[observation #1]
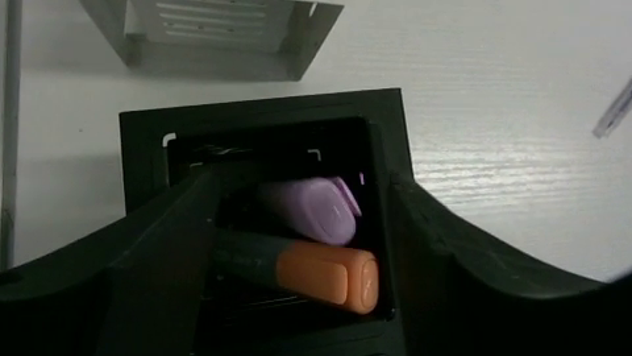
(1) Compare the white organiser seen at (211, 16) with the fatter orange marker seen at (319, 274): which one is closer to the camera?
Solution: The fatter orange marker, by the look of it.
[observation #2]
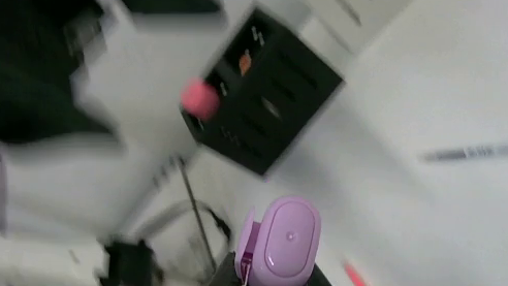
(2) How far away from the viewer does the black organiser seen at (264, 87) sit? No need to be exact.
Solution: About 524 mm from the camera.
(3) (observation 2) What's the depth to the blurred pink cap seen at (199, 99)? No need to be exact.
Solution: I'd estimate 542 mm.
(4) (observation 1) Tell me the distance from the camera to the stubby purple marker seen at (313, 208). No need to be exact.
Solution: Approximately 198 mm.
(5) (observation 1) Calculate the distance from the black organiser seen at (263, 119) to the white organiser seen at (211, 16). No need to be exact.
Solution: 81 mm
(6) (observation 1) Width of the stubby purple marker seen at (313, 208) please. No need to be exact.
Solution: roughly 24 mm
